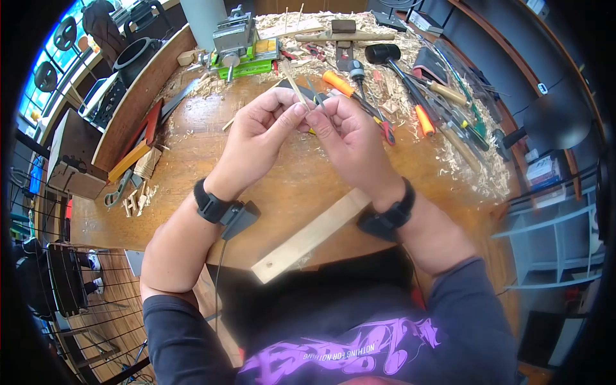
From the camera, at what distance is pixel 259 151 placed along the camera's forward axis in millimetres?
220

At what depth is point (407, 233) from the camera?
0.912ft

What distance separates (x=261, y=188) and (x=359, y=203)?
0.554 ft

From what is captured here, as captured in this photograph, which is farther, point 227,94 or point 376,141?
point 227,94

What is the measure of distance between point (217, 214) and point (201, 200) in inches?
1.13

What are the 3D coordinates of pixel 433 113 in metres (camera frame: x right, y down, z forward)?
(0.279, -0.185, 0.354)

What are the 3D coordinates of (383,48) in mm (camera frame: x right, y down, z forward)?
(188, -375, 375)

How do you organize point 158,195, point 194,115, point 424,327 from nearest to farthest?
point 424,327 → point 158,195 → point 194,115

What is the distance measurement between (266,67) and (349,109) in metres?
0.32

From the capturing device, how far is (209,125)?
14.44 inches

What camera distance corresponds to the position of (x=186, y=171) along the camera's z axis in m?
0.34

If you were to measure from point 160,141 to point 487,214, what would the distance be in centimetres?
83.8

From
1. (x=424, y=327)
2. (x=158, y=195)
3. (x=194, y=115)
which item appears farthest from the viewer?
(x=194, y=115)

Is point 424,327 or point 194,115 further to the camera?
point 194,115

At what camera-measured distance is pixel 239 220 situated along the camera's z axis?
0.874 feet

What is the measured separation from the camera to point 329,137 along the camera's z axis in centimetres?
22.9

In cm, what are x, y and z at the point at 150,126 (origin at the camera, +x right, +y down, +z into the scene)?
(-36.9, -15.9, 32.4)

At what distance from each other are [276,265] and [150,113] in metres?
0.50

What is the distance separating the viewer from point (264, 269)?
28.4 centimetres

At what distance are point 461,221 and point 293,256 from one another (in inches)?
14.73

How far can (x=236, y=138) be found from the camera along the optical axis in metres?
0.22

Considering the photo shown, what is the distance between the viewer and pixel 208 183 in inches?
9.05
